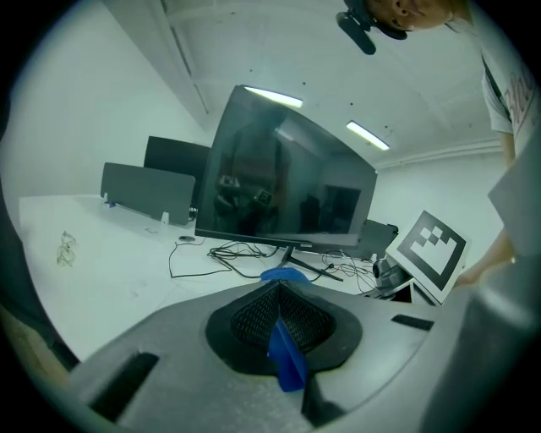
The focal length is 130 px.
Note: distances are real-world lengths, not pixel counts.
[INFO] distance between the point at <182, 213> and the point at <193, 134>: 320 cm.
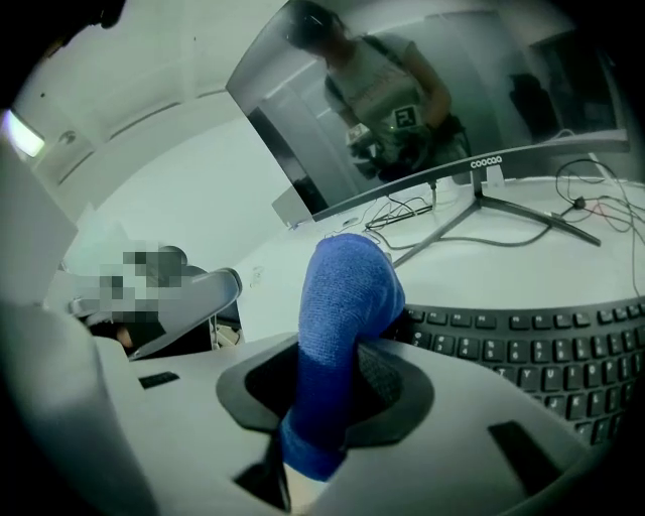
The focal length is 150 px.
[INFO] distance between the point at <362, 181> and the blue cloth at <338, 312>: 21 cm.
